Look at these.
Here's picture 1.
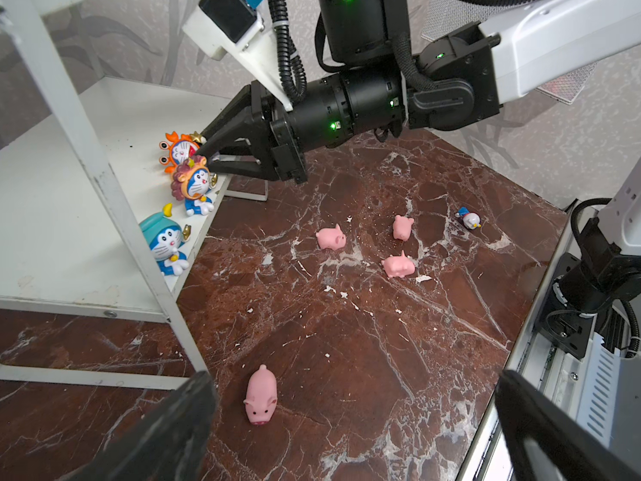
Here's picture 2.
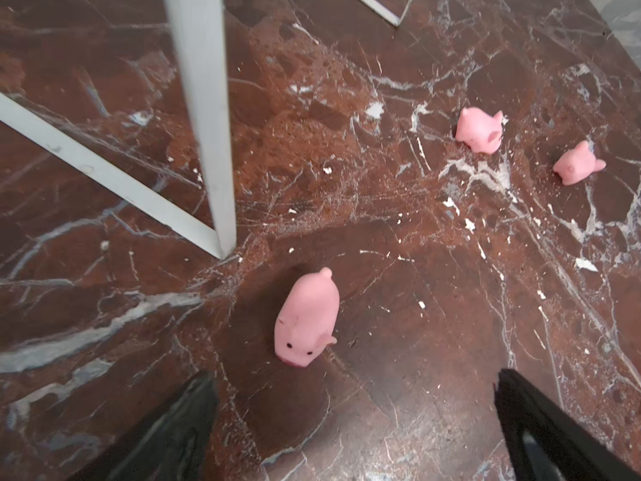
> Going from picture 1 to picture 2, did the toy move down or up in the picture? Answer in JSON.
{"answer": "up"}
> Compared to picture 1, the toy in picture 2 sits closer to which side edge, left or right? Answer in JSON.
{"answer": "right"}
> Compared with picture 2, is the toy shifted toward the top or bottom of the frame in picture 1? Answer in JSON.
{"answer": "bottom"}
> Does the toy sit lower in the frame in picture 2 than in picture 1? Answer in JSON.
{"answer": "no"}
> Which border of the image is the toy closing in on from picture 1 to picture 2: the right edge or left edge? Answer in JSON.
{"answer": "right edge"}
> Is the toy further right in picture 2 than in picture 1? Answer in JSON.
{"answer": "yes"}
